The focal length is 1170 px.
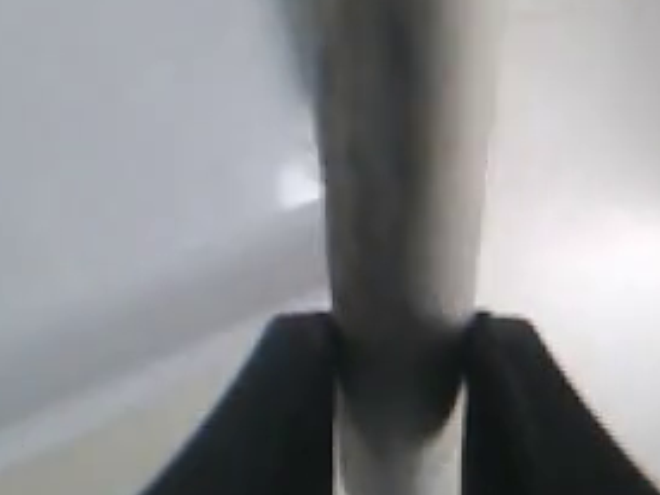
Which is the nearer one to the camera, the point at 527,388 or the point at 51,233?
the point at 527,388

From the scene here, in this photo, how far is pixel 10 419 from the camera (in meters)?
0.21

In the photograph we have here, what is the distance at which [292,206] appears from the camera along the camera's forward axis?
0.810 feet

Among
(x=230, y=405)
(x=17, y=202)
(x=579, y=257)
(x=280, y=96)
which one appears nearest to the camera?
(x=230, y=405)

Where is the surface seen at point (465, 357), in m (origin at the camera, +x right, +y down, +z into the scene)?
(0.013, 0.011, 0.116)

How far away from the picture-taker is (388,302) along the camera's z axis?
0.11 meters

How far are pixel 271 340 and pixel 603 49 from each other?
8.79 inches

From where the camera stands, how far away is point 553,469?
0.09m

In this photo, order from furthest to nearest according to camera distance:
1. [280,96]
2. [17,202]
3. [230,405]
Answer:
[280,96] > [17,202] > [230,405]

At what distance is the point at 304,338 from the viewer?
11.0 centimetres

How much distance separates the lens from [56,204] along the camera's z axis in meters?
0.21

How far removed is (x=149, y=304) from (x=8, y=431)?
0.107 ft

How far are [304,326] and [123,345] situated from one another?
11.6 cm

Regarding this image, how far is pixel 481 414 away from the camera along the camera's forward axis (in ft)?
0.34

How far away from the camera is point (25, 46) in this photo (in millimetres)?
202

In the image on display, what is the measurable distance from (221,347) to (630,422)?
0.495ft

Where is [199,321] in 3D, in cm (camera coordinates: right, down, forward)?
(-2.5, 1.4, 23.4)

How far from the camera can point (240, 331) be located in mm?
241

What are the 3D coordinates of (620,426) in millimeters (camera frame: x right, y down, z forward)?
(82, 50, 339)

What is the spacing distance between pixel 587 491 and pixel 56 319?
0.14 metres

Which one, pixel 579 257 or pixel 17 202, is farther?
pixel 579 257

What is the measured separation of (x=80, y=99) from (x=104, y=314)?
1.57 inches

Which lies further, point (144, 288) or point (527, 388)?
point (144, 288)
